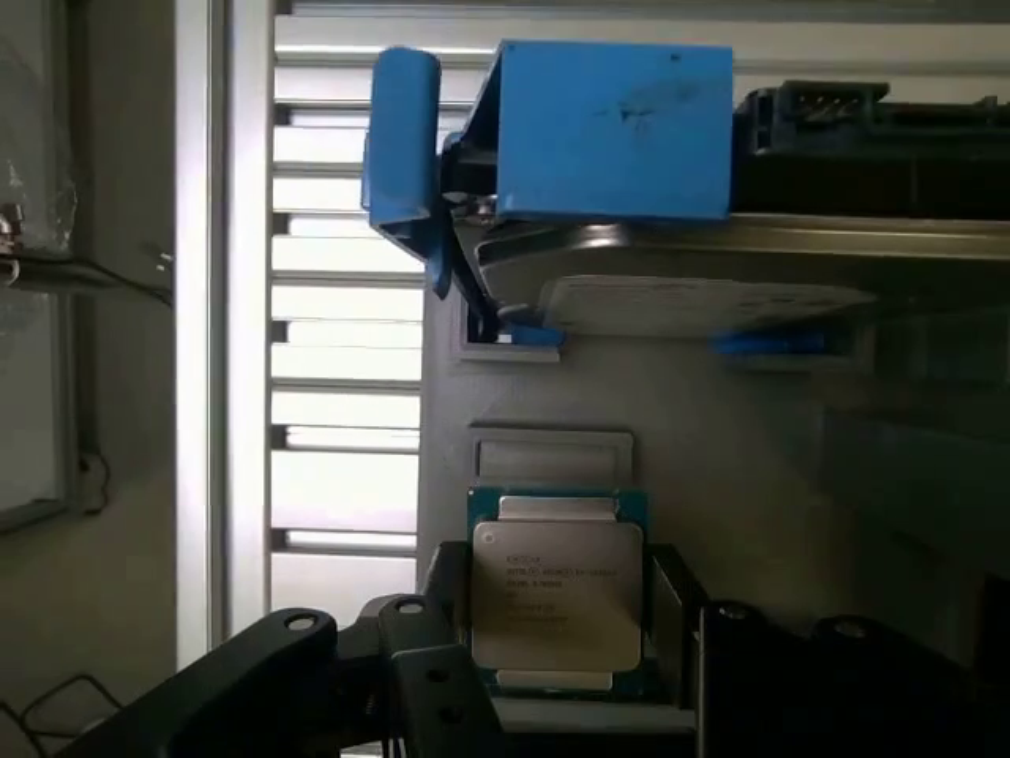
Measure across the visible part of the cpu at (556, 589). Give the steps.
Physical span: about 4.5 cm
Edge pixels: (555, 691), (558, 495)
Span in the image = sqrt((558 - 555)^2 + (691 - 495)^2) = 196 px
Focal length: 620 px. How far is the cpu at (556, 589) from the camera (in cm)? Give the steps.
Depth = focal length * physical span / span in the image = 620 * 4.5 / 196 = 14.2 cm
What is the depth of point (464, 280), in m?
0.12
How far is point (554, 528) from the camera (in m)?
0.14
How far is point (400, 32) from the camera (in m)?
0.23
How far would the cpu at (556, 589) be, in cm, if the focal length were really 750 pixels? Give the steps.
Depth = focal length * physical span / span in the image = 750 * 4.5 / 196 = 17.2 cm
